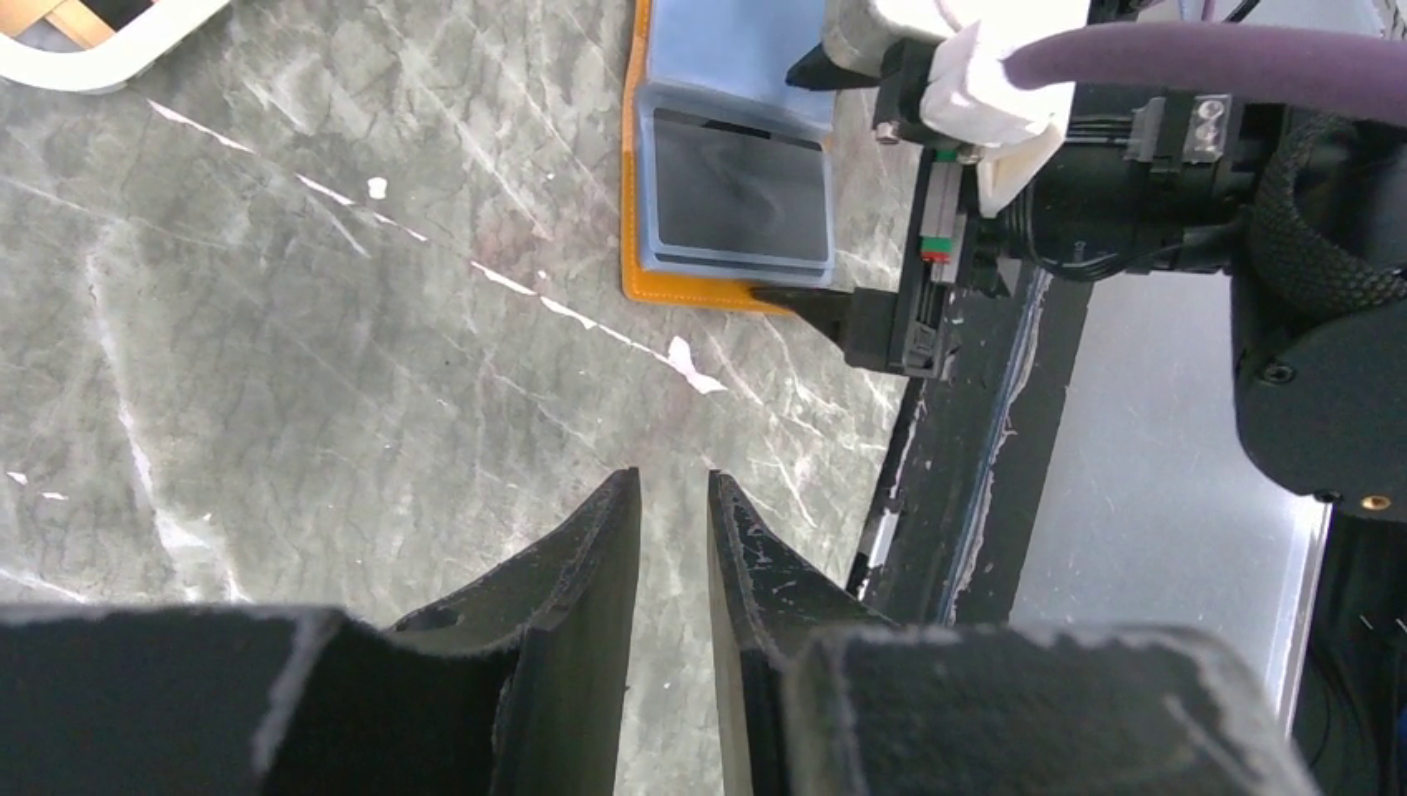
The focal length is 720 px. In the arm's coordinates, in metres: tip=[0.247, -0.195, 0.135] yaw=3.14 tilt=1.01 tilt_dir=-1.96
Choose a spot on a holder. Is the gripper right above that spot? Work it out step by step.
Holder: at (732, 166)
Where the gripper would land: (506, 453)
Error right in the picture ~ 0.086 m
Error up in the picture ~ 0.115 m
Picture right, in the arm's axes = (cos(yaw), sin(yaw)) = (cos(3.14), sin(3.14)) = (-1.000, 0.002)
Picture up, in the arm's axes = (-sin(yaw), cos(yaw)) = (-0.002, -1.000)
Move = error right * picture right + error up * picture up = 0.086 * (-1.000, 0.002) + 0.115 * (-0.002, -1.000) = (-0.086, -0.115) m
Target = tip + move = (0.247, -0.195) + (-0.086, -0.115) = (0.161, -0.310) m
Length of the move = sqrt((-0.086)**2 + (-0.115)**2) = 0.144 m
Lined up (within 0.02 m)? 0.144 >= 0.02, so no
